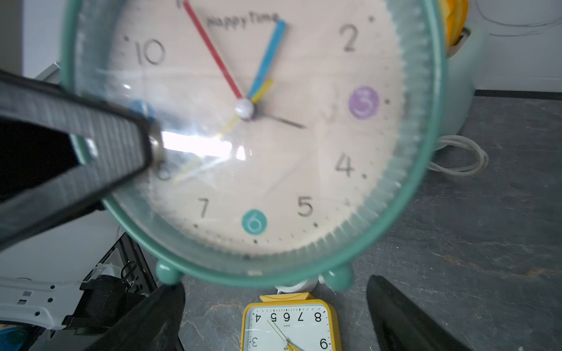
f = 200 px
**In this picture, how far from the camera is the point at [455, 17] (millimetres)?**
257

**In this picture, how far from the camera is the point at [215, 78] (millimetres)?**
76

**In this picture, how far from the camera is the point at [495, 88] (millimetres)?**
404

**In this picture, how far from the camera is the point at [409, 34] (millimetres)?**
64

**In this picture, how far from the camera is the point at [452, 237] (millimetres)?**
294

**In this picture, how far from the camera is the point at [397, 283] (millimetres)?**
292

